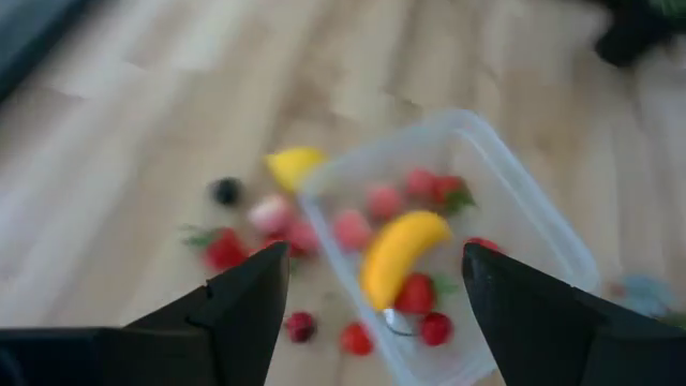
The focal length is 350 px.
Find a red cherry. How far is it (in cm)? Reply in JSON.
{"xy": [436, 325], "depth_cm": 25.8}
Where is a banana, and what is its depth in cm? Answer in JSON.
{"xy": [418, 229], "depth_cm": 27.8}
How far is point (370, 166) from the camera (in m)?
0.335
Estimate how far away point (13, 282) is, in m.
0.255
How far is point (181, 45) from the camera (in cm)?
36.5
